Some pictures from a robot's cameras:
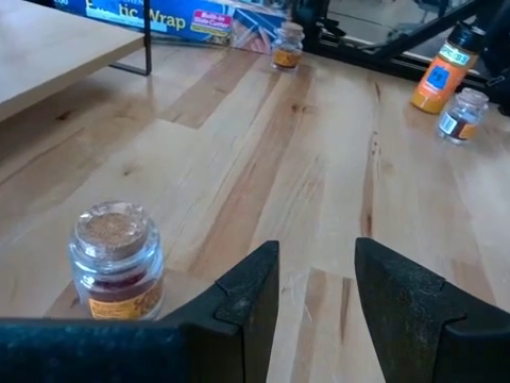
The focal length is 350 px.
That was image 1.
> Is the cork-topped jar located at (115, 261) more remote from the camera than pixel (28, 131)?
no
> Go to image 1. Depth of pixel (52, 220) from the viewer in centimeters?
23.2 centimeters
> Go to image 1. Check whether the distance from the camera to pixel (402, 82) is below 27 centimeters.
no
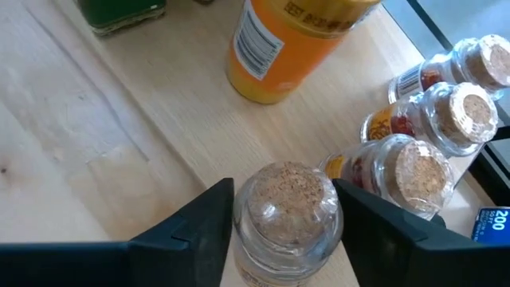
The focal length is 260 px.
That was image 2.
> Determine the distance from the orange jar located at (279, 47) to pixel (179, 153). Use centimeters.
9.9 centimeters
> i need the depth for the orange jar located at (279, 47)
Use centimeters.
13.6 centimeters
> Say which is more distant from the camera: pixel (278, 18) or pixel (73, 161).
pixel (73, 161)
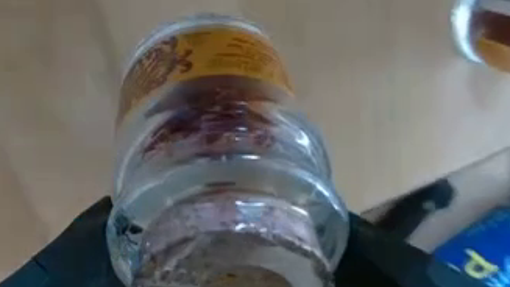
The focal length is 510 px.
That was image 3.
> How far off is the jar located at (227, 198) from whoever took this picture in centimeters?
7.1 centimeters
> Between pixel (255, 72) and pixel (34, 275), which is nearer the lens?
pixel (34, 275)
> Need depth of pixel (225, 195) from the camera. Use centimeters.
7.2 centimeters
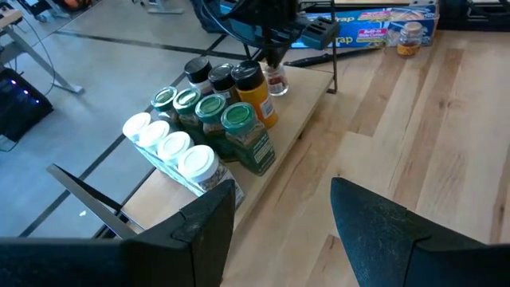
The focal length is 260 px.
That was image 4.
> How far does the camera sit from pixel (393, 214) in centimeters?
7.1 centimeters
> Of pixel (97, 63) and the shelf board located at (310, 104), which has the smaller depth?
the shelf board located at (310, 104)
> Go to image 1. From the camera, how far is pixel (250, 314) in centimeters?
6.2 centimeters
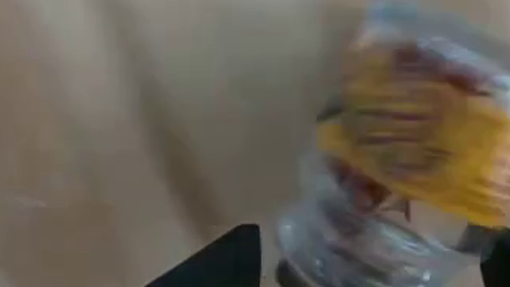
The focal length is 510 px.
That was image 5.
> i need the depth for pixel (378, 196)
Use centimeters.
9.4 centimeters
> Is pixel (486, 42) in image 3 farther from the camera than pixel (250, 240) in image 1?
no
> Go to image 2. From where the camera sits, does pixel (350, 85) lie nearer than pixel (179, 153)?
no
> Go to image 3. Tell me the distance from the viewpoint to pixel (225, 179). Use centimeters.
7.4 centimeters
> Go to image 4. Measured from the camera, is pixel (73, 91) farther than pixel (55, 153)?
yes
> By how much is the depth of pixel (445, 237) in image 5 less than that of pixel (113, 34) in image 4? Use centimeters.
333.8 centimeters
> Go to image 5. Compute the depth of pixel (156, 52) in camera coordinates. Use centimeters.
11.5 centimeters
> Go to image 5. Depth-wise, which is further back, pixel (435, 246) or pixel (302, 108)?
pixel (302, 108)
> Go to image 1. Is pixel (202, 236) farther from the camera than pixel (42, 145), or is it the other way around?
pixel (42, 145)
